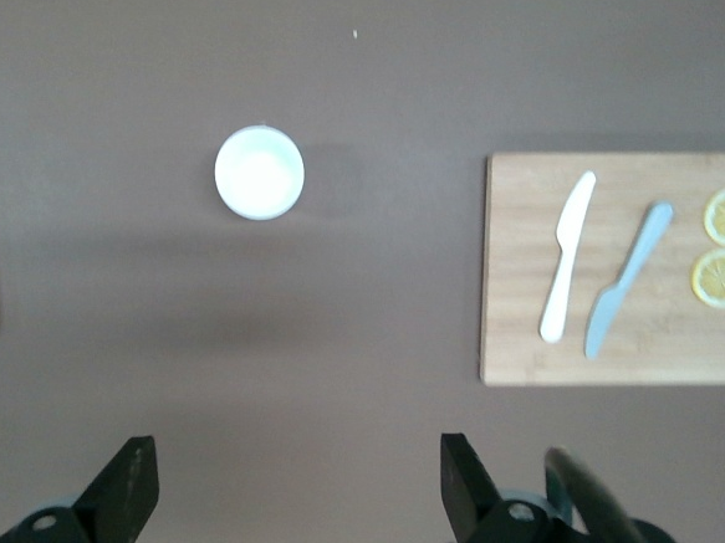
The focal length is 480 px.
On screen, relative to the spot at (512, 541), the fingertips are higher.
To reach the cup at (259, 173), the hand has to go left.
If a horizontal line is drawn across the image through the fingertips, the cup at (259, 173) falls above it.
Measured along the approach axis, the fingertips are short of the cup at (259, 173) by 0.276m.
